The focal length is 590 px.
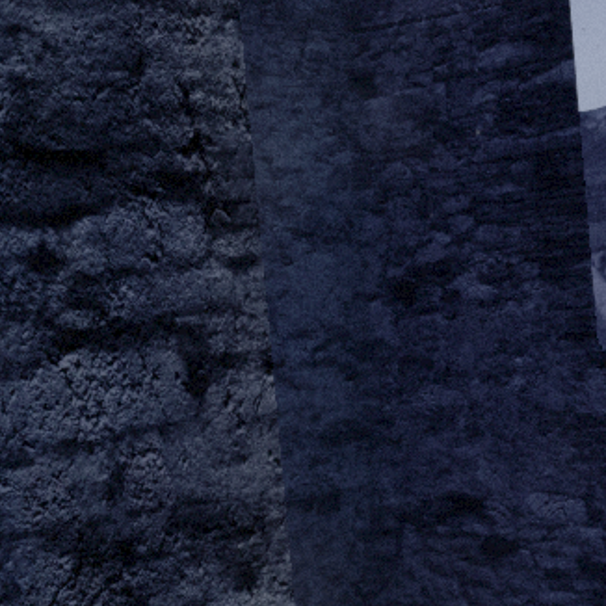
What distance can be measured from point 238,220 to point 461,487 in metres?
3.57

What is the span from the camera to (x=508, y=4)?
432 cm

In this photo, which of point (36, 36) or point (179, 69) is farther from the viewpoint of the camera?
point (179, 69)

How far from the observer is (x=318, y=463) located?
4314mm

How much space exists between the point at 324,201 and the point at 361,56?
110 centimetres

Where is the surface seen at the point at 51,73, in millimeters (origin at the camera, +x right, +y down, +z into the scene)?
(-556, -500, 1284)

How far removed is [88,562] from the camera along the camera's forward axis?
128 centimetres

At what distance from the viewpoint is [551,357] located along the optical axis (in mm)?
4313

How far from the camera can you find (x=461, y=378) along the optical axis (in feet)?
14.5

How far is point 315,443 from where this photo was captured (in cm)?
431

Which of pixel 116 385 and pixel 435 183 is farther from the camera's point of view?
pixel 435 183

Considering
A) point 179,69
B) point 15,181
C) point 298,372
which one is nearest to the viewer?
point 15,181

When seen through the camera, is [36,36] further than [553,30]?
No

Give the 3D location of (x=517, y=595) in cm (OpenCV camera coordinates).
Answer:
(153, 213, 437)

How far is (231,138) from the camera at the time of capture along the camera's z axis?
1478 millimetres

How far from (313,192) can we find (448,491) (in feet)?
7.86

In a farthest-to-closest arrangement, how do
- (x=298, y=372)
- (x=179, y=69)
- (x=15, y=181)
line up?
1. (x=298, y=372)
2. (x=179, y=69)
3. (x=15, y=181)

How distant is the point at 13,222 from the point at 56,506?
636mm

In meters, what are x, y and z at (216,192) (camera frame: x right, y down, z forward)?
(-0.22, -0.27, 1.46)

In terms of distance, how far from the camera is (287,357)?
4.22 metres

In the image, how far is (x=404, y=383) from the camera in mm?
4478

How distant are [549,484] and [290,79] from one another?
11.0 ft

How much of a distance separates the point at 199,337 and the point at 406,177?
132 inches
